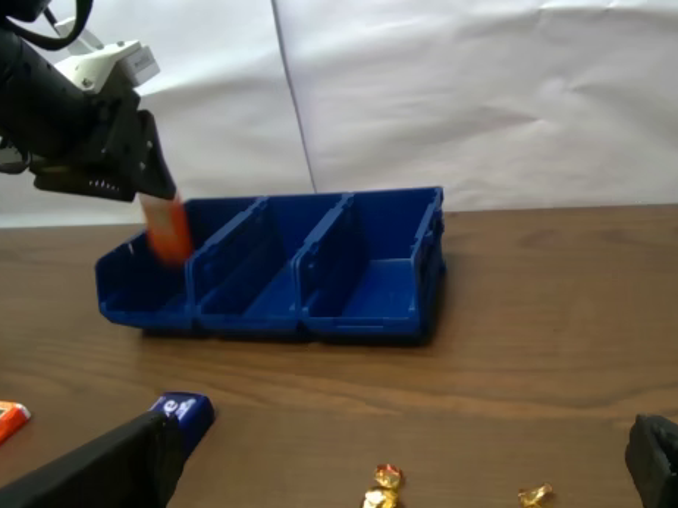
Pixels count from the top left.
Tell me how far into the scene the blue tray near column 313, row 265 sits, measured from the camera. About 39.9 centimeters
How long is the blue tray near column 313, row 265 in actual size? About 31.1 centimeters
